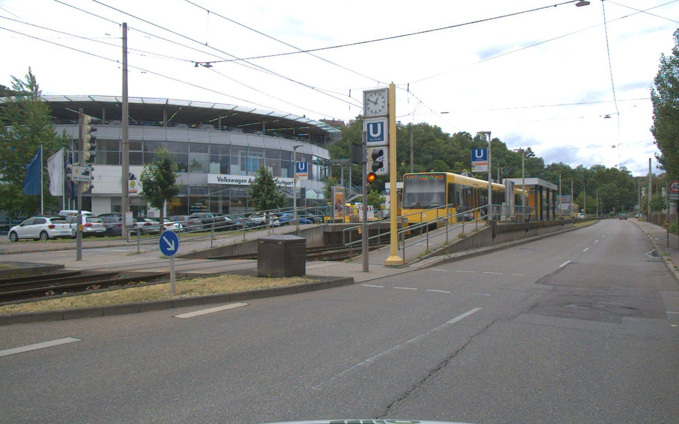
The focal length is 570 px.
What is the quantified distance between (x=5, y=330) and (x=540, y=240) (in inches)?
1176

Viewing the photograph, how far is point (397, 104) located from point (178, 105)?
5197 cm

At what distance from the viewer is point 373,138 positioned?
52.2ft

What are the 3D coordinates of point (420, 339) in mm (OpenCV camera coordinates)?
(893, 1482, 6771)

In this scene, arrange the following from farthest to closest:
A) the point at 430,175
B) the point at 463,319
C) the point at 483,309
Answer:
the point at 430,175 > the point at 483,309 > the point at 463,319

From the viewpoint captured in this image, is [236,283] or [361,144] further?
[361,144]

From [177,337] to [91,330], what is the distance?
1.19 m

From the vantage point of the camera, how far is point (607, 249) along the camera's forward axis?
26.5 meters

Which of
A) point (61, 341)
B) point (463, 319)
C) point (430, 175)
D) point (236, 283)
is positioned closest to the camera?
point (61, 341)

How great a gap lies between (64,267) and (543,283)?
12.7 meters

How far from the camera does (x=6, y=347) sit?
19.6 ft

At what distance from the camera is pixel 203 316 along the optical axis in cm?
783

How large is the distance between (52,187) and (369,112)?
140ft

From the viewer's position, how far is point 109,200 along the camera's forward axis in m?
57.5

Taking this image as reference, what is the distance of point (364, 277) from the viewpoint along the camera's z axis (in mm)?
12741

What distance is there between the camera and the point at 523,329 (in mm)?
7465

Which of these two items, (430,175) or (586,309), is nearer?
(586,309)

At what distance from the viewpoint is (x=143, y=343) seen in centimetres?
622

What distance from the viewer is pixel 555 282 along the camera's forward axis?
1294 centimetres

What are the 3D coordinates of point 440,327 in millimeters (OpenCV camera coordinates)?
(1240, 1462, 7396)

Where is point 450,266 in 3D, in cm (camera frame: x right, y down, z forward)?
(301, 157, 1633)

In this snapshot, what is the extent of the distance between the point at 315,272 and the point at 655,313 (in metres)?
7.20

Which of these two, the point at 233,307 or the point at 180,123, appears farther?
the point at 180,123
